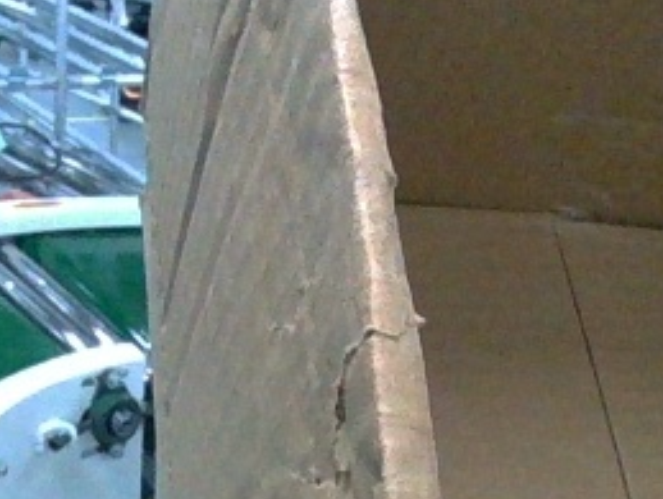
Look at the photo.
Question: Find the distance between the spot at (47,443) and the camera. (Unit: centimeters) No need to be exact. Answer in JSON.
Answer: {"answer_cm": 103}

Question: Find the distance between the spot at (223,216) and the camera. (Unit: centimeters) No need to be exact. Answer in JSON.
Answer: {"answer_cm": 18}

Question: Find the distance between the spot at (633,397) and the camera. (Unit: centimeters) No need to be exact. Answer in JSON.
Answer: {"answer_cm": 36}

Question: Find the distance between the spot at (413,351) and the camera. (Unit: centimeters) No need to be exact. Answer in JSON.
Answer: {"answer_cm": 10}

